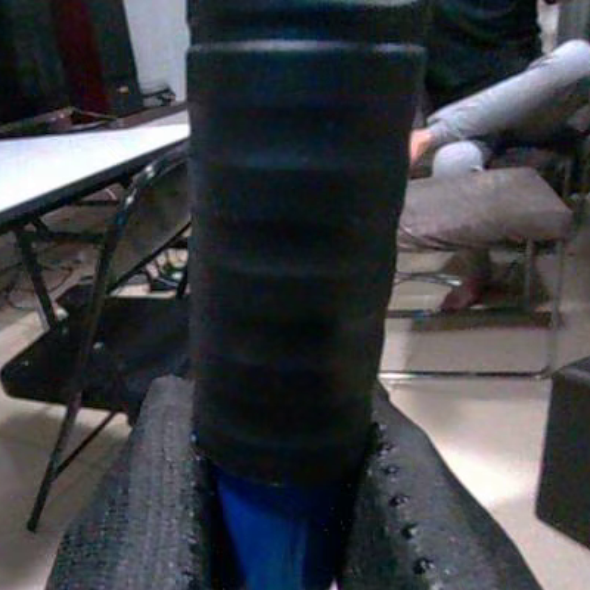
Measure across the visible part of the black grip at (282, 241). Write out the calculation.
Actual size ≈ 2.2 cm
Edges: (192, 241), (394, 241)
Apparent size = 394 - 192 = 202 px
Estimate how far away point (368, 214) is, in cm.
6.1
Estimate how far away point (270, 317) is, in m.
0.062
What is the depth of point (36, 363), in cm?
102.0
